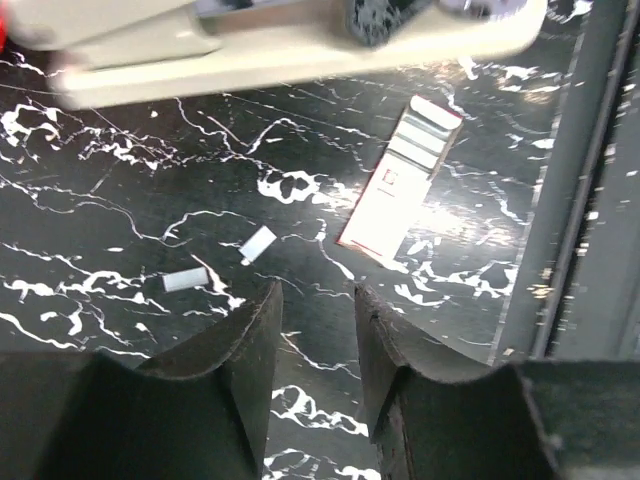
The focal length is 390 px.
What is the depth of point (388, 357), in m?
0.083
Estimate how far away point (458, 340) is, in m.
0.290
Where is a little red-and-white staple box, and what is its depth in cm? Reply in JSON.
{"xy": [400, 180], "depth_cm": 27.5}
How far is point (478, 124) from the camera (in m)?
0.287
